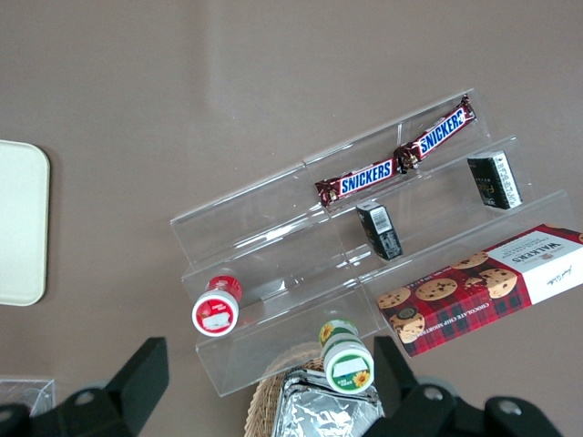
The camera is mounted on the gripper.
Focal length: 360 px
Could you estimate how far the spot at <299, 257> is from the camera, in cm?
About 59.4 cm.
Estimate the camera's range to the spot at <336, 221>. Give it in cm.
Depth: 59.3 cm.
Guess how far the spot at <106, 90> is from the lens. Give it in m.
Somewhere near 0.545 m.
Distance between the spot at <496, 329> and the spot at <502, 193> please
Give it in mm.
Just about 291 mm.
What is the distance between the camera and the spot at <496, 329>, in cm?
It's roughly 62.7 cm from the lens.
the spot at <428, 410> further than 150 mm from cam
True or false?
false
